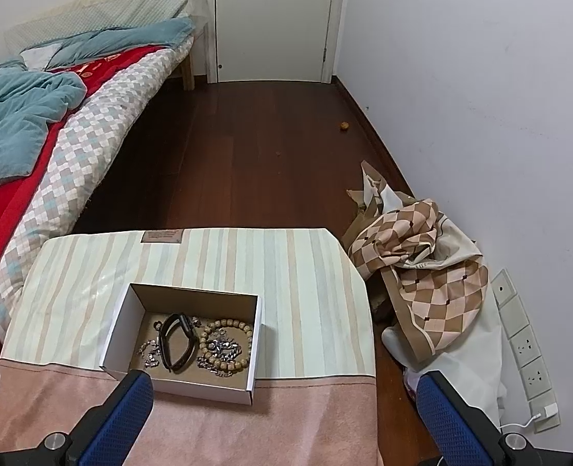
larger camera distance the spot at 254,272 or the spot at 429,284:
spot at 429,284
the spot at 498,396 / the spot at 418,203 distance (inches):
21.9
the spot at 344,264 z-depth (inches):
19.5
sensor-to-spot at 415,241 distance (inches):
30.6
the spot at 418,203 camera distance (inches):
32.4
